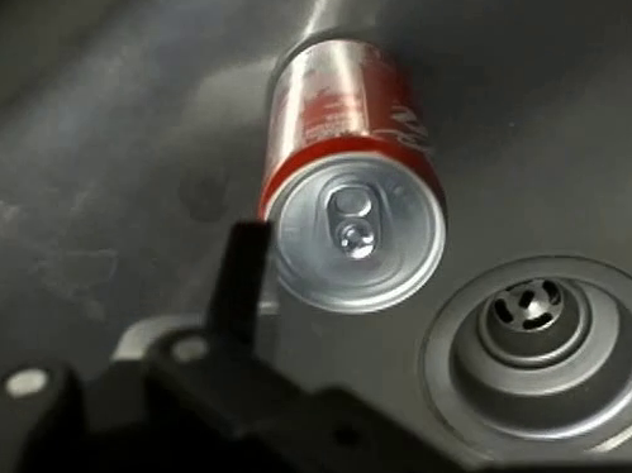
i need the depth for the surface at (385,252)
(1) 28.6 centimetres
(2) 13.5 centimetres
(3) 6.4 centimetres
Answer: 1
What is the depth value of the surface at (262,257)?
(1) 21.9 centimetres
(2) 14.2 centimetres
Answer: 2
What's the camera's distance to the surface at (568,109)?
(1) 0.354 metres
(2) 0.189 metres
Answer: 1
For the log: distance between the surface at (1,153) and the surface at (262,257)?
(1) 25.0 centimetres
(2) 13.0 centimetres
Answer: 1
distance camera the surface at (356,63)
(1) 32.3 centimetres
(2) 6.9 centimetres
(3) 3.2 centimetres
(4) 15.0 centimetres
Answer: 1
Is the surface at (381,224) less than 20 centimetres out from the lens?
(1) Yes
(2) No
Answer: 2
